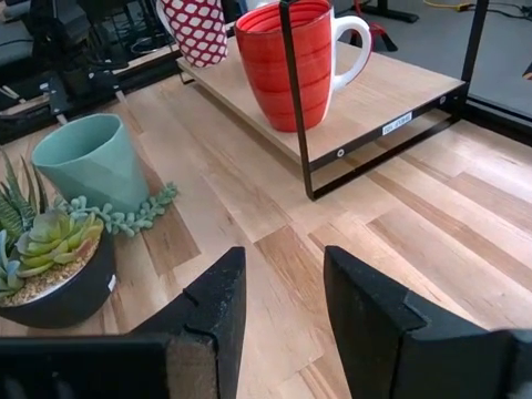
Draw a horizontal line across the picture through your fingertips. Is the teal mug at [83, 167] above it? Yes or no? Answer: Yes
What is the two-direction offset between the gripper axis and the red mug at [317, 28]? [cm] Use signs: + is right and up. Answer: [4.0, 8.4]
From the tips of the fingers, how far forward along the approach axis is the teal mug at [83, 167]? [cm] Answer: 20.7
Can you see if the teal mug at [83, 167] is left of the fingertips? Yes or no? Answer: Yes
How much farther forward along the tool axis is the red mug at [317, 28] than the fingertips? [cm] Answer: 22.3
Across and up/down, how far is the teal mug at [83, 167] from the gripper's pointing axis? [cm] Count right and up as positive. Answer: [-16.0, -2.8]
